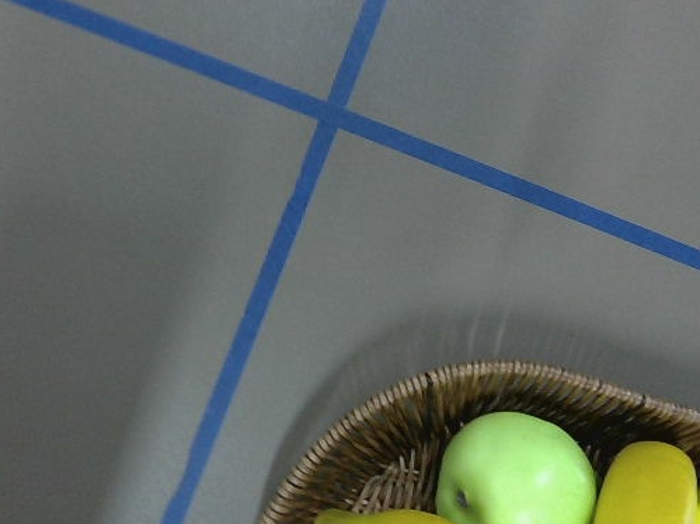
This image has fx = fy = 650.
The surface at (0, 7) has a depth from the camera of 29 centimeters.
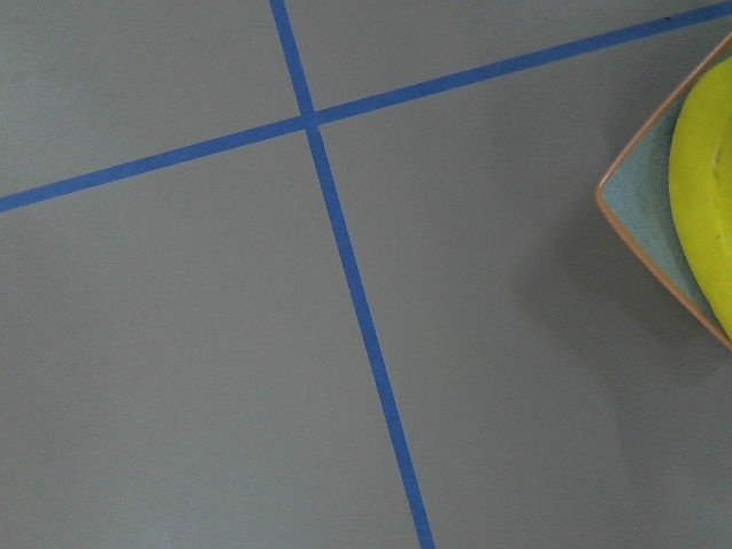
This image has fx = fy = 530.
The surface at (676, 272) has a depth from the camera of 33 centimeters.
